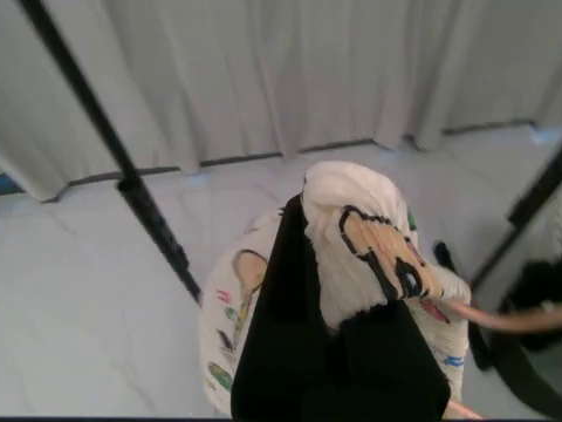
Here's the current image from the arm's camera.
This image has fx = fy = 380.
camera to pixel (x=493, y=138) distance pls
5.1 ft
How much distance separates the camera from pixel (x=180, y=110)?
4.4 ft
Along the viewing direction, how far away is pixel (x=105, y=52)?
3.7 ft
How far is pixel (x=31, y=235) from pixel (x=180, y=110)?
2.4 ft
